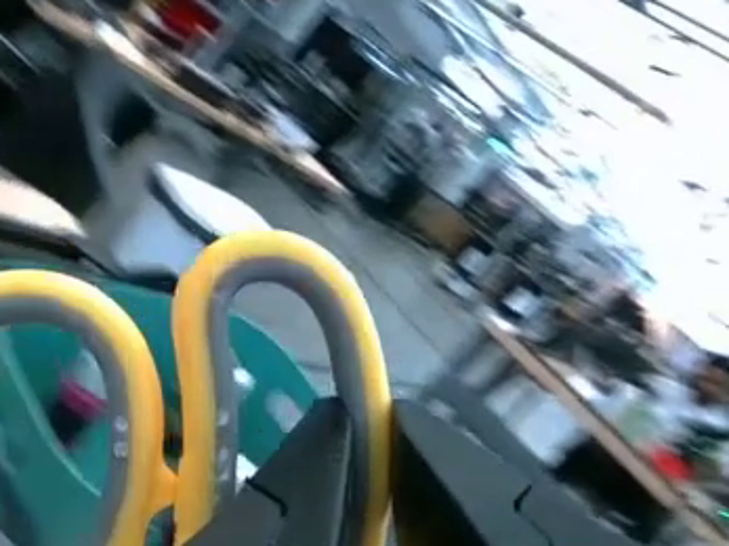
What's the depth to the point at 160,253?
6.4ft
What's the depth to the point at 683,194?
13.4ft
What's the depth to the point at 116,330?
0.3ft
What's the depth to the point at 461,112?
15.9ft
